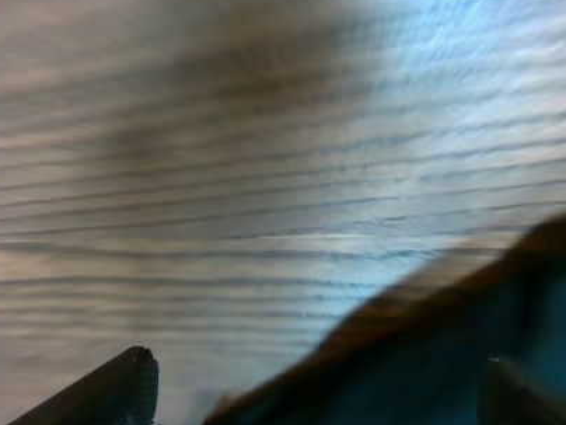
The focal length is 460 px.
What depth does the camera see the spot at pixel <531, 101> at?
About 11.8 centimeters.
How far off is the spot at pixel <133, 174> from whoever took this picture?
About 13.7 centimeters.
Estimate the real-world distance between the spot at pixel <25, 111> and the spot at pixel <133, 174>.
About 3.4 centimeters.
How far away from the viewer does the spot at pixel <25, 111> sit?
About 13.4 centimeters.
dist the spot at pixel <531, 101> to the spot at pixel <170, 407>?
About 15.5 centimeters.
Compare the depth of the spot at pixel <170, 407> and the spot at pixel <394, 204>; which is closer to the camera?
The spot at pixel <394, 204>.
